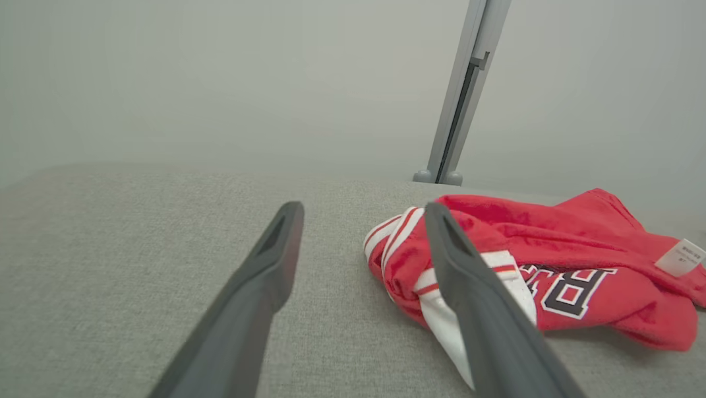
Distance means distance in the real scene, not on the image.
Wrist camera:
distance from the spot at pixel (121,359) to the spot at pixel (275,374) is roughly 0.090 meters
distance from the spot at pixel (21,96) to the spot at pixel (634,342) is roughly 1.006 meters
distance from the spot at pixel (645,11) to the spot at pixel (606,226) is roughly 0.550 meters
The distance from the camera to the spot at pixel (275,374) comes out to 0.193 meters.
